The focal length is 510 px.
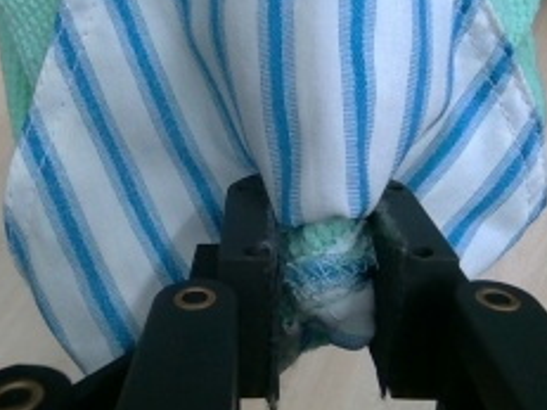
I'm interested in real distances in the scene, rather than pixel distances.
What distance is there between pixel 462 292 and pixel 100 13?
0.264ft

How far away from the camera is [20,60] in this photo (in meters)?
0.107

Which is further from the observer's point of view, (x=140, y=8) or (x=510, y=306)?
(x=140, y=8)

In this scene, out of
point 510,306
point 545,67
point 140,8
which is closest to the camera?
point 510,306

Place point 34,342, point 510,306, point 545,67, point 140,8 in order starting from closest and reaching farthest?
point 510,306 < point 140,8 < point 34,342 < point 545,67

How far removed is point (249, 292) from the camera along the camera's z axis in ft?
0.257

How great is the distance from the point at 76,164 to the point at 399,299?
2.55 inches

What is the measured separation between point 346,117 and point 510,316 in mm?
39

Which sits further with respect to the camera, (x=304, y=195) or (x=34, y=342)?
(x=34, y=342)

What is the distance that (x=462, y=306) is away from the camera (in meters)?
0.071

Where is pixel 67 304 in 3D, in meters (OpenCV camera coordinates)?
(-0.041, 0.020, 0.103)

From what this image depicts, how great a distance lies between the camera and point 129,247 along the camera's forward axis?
0.103m

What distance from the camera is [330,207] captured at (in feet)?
0.293

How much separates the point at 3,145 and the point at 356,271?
0.207m

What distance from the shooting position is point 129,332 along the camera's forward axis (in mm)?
105

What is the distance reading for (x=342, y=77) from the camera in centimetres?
8.3

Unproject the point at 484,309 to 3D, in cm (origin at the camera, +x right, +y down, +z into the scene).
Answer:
(2.9, 1.4, 7.0)

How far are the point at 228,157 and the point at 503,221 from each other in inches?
2.33

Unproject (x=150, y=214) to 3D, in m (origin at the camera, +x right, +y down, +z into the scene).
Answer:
(-0.025, 0.002, 0.104)

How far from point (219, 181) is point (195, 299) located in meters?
0.036

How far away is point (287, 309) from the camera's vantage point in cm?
9.3

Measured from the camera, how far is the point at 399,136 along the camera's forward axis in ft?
0.294

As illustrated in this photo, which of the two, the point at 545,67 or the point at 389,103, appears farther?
the point at 545,67
